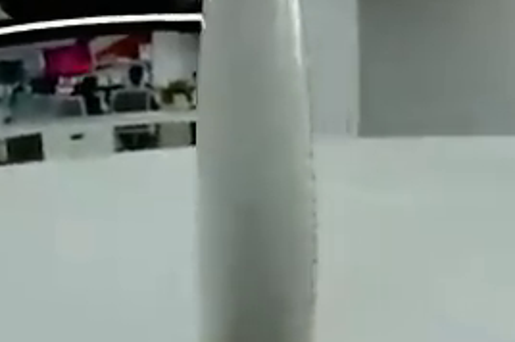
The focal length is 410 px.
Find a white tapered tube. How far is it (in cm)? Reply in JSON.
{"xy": [254, 129], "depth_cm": 8.4}
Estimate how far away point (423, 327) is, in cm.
20.6
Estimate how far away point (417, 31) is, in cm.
308.3
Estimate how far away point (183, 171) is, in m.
0.66
